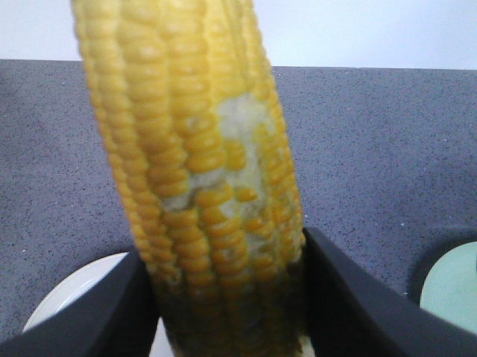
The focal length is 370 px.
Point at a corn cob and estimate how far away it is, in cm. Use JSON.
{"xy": [181, 83], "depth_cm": 7.4}
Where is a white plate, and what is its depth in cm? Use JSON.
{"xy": [83, 279], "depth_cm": 37.0}
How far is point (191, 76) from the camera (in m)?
0.07
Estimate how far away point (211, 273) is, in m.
0.09
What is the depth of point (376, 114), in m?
0.53
